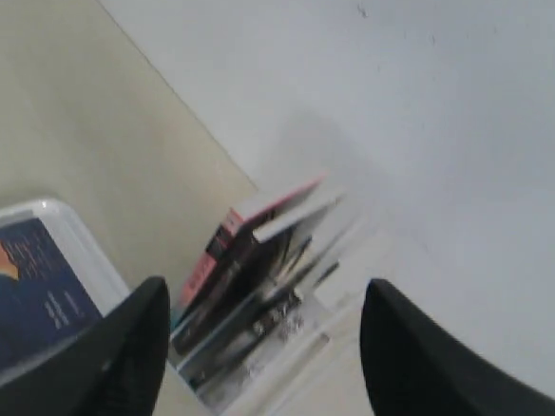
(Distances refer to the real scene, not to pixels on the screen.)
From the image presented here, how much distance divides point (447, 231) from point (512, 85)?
0.184 m

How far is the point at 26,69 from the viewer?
667 millimetres

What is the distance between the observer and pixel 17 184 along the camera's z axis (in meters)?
0.546

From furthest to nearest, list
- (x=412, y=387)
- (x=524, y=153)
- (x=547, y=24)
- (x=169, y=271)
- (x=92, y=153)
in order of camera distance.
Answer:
(x=92, y=153) → (x=169, y=271) → (x=524, y=153) → (x=547, y=24) → (x=412, y=387)

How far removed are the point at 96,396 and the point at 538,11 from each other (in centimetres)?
50.3

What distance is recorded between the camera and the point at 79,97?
26.94 inches

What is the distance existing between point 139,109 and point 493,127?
1.663ft

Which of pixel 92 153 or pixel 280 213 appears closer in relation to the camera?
pixel 280 213

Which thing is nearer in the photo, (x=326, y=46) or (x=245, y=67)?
(x=326, y=46)

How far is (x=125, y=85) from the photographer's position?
2.467ft

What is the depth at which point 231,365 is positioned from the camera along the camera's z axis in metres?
0.463

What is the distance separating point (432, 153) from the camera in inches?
21.61

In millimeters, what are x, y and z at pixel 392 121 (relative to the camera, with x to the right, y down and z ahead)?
(139, -106, 568)

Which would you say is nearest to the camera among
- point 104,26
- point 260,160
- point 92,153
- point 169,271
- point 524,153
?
point 524,153

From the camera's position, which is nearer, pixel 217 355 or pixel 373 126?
pixel 217 355

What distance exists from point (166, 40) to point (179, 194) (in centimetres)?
29.3

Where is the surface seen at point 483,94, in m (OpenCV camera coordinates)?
(0.215, -0.119, 0.492)

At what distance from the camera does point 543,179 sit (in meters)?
0.485

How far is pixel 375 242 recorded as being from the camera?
25.25 inches

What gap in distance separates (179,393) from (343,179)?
333 millimetres

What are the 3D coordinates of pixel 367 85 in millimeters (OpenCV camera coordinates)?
(111, -152, 573)

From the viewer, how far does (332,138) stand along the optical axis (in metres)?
0.631

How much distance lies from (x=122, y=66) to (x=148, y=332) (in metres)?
0.768
